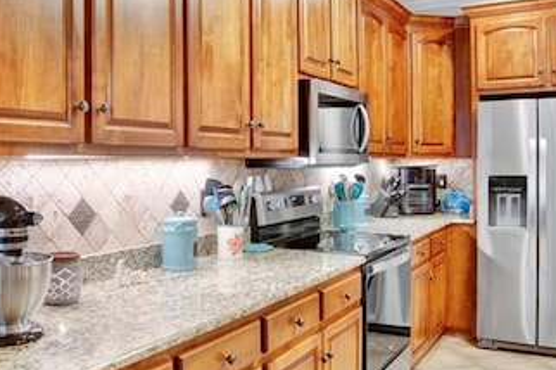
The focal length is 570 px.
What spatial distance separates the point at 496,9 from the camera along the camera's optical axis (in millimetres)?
4041

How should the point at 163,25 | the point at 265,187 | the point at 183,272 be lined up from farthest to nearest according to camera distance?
the point at 265,187 → the point at 183,272 → the point at 163,25

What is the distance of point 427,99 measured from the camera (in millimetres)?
4442

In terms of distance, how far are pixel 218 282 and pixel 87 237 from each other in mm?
479

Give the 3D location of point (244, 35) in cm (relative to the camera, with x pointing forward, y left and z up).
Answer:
(216, 13, 58)

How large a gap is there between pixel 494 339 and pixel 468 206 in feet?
3.31

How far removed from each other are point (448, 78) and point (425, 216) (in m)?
1.10

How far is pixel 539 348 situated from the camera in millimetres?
3990

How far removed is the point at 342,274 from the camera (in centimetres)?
234

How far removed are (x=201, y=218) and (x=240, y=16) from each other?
90cm

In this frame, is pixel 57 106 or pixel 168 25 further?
pixel 168 25

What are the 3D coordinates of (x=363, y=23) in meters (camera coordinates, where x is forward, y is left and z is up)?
(3.56, -0.52, 1.01)

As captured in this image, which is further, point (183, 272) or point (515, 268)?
point (515, 268)

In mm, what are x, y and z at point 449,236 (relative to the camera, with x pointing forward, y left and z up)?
(4226, -1213, -359)

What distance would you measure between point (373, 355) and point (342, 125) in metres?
1.13

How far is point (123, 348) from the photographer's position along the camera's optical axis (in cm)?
123

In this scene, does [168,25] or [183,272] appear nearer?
[168,25]

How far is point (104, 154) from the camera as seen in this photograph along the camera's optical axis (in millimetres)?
1571

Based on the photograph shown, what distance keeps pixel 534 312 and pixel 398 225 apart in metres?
1.12

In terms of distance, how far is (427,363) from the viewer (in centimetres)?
375

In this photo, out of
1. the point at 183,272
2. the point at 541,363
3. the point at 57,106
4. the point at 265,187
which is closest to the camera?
the point at 57,106

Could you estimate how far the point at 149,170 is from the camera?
7.26 ft

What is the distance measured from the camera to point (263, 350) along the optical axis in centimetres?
180
